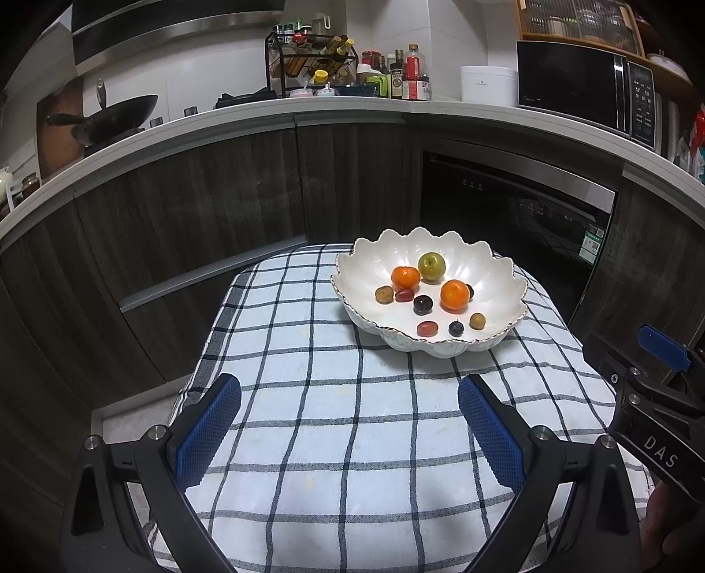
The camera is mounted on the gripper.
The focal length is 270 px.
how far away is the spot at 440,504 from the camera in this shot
181 mm
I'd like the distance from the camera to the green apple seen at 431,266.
428 mm
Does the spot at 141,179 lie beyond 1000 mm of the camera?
no
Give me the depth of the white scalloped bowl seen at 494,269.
402 mm
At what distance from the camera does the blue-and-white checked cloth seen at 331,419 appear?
268 mm
